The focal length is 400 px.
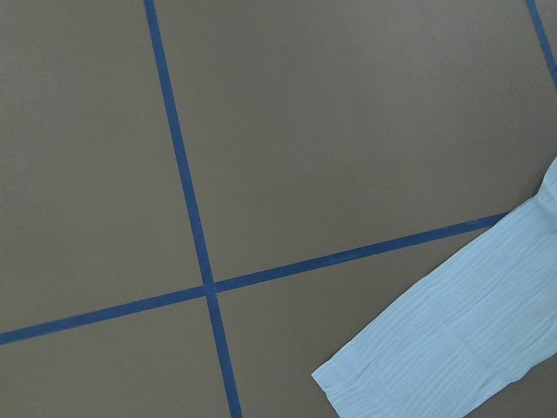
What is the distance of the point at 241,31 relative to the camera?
0.411m

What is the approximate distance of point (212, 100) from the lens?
39.9cm

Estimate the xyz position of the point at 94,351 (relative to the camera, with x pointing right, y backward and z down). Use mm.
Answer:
(-165, -361, 125)

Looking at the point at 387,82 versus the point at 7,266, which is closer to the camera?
the point at 7,266

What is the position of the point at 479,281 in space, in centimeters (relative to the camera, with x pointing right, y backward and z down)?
(19.3, -38.9, 6.8)

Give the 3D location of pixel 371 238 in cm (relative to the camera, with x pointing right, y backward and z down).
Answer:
(8.9, -39.0, 2.6)

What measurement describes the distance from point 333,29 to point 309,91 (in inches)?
2.89

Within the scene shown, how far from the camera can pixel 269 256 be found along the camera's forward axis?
38.2cm

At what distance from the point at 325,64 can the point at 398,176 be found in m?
0.134

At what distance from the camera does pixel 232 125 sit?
1.301 feet

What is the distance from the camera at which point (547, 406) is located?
0.378m

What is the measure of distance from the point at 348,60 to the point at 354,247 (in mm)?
191

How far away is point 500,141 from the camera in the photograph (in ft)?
1.350

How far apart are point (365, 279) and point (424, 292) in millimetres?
58

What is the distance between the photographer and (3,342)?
1.172 feet

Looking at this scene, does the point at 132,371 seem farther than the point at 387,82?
No

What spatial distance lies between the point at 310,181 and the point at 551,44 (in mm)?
303

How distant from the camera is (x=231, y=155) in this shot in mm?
393

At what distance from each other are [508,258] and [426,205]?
95mm

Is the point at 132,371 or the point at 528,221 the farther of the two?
the point at 528,221

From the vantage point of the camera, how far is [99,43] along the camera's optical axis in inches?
15.75
